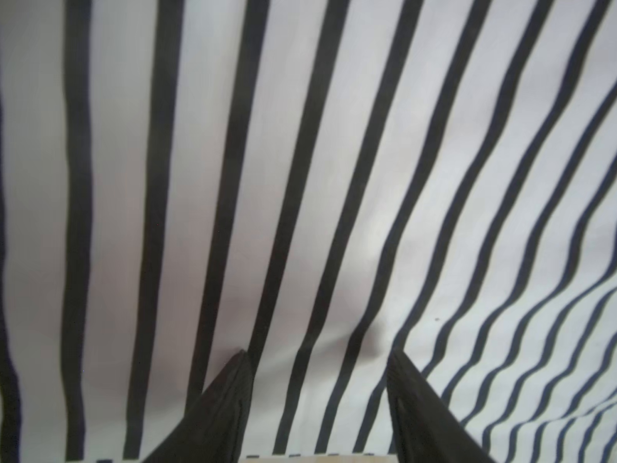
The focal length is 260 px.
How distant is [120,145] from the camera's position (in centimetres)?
6.7

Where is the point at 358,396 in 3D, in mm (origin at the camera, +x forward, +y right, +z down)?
(114, 22, 67)

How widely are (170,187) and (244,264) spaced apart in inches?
1.18

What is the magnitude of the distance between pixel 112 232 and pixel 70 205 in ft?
0.037

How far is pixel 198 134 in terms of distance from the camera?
6.9 centimetres

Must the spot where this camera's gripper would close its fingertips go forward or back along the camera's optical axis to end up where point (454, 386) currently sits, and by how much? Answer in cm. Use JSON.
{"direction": "forward", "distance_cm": 2.6}

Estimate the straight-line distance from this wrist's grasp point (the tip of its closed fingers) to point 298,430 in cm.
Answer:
4.0

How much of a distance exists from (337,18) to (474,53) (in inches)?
1.58

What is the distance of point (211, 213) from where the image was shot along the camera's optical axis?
7.6cm

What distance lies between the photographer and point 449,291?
10.0 cm

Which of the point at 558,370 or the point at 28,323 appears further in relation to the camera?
the point at 558,370

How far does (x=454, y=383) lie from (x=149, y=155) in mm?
149

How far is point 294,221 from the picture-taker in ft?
0.266

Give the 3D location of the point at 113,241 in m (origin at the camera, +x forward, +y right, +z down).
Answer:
(0.076, -0.056, 0.003)

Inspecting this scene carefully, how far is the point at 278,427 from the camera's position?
113 mm

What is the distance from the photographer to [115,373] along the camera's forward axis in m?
0.092

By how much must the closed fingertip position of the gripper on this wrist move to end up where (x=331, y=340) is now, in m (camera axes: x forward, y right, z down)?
(0.005, 0.008, -0.009)

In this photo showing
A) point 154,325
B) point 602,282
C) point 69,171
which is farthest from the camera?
point 602,282

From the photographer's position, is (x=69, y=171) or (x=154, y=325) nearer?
(x=69, y=171)

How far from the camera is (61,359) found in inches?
3.43

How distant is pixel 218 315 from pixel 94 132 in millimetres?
60

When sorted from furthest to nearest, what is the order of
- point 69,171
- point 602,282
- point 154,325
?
1. point 602,282
2. point 154,325
3. point 69,171

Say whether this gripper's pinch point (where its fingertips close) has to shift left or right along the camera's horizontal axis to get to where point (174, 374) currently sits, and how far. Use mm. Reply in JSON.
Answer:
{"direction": "left", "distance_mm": 50}

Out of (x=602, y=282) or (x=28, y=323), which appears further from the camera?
(x=602, y=282)

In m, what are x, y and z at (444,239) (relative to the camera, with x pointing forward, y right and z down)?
(0.091, 0.049, 0.002)

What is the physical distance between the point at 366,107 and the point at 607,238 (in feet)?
0.374

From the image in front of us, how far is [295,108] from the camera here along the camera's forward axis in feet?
0.229
